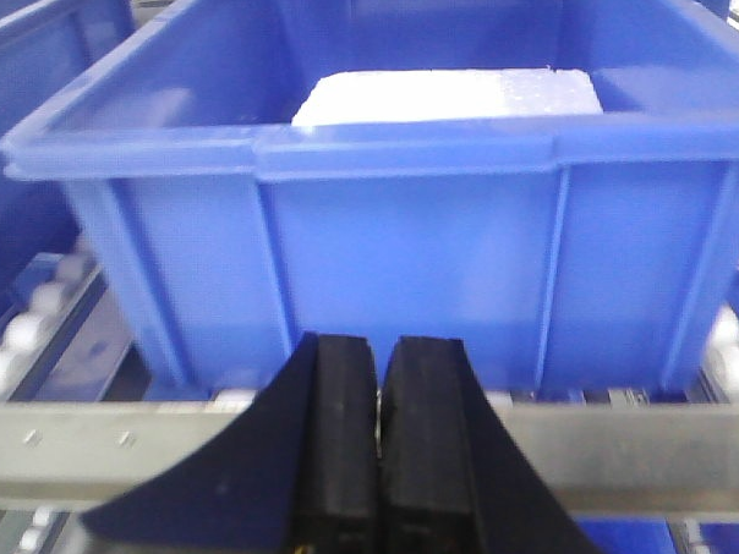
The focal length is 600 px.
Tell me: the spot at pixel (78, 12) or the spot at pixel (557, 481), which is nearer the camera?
the spot at pixel (557, 481)

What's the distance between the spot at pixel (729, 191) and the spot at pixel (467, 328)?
136 millimetres

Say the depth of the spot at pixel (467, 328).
324 millimetres

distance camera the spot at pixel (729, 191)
262 millimetres

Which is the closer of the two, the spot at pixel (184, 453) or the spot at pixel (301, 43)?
the spot at pixel (184, 453)

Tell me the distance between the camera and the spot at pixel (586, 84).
500 millimetres

